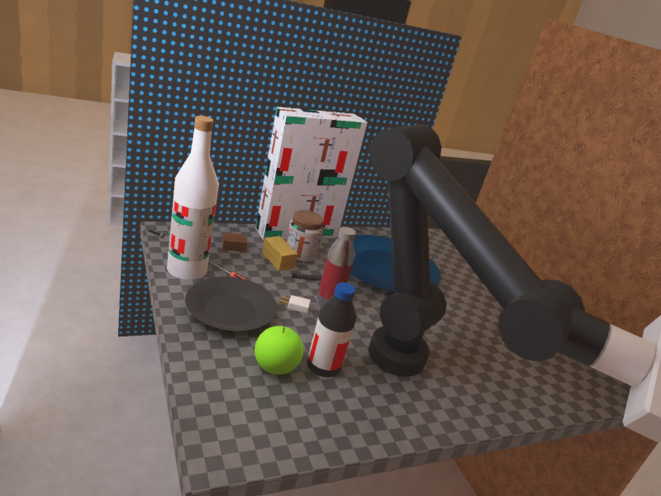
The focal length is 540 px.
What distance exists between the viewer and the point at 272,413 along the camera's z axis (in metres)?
0.785

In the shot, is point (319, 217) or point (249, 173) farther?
point (249, 173)

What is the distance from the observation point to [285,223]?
1.224 meters

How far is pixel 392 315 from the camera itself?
2.915 ft

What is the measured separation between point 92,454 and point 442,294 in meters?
0.988

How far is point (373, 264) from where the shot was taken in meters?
1.231

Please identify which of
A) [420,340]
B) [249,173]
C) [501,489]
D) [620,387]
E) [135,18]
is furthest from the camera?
[249,173]

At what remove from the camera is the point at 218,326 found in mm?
896

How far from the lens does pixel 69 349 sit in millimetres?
1633

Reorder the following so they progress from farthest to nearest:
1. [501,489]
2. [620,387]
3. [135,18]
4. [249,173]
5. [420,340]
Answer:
[249,173] → [501,489] → [135,18] → [620,387] → [420,340]

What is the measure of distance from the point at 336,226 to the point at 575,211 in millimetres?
536

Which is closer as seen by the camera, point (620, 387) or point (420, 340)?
point (420, 340)

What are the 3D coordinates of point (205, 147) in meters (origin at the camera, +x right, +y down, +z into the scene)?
(-0.214, -0.171, 0.928)

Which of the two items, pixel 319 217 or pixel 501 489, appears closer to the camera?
pixel 319 217

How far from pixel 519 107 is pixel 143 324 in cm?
127.9

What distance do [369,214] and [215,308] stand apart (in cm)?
95.3

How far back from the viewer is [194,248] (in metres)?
0.996

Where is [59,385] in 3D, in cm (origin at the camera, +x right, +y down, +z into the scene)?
(-75.0, 38.1, 150.7)

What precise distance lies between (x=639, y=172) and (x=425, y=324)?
1.840 ft

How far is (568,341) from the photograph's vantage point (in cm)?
64.9

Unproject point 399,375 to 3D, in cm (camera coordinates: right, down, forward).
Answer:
(11.6, 21.5, 91.4)

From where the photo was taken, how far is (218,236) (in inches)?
46.88

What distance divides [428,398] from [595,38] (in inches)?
33.30
